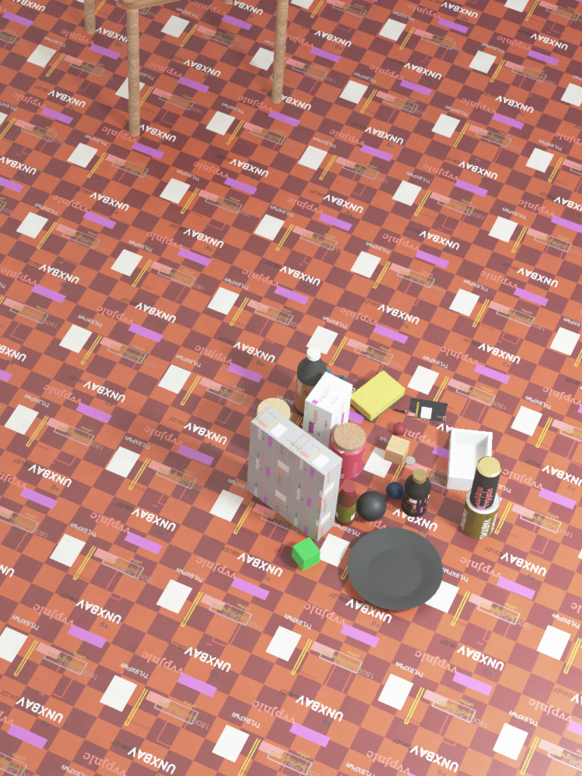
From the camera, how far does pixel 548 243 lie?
4963 mm

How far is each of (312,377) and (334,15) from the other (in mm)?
1316

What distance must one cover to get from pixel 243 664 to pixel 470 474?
2.300ft

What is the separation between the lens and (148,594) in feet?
14.199

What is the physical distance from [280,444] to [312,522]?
0.222m

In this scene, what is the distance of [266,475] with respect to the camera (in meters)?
4.390

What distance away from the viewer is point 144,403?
15.158ft

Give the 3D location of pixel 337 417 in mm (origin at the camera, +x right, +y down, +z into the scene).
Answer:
(103, 66, 4479)

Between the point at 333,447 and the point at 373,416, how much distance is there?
196mm

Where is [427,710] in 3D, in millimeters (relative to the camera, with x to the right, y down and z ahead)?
(283, 666, 4200)

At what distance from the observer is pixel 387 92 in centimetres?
523.6

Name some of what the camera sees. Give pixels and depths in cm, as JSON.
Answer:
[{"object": "plate", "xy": [395, 568], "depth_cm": 439.2}, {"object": "bottle", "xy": [308, 377], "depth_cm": 450.2}]

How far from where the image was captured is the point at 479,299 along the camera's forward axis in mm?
4849

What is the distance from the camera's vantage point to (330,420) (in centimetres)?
444.3

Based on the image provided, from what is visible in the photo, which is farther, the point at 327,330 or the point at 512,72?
the point at 512,72

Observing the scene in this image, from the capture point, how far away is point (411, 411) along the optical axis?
15.235 feet

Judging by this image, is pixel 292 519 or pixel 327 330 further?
pixel 327 330
